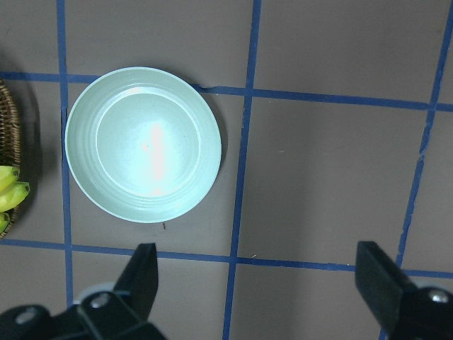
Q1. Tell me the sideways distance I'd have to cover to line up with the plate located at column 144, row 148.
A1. 13.5 centimetres to the left.

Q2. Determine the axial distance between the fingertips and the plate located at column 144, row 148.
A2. 28.4 centimetres.

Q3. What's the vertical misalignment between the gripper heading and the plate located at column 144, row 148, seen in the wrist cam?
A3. 0.7 centimetres up.

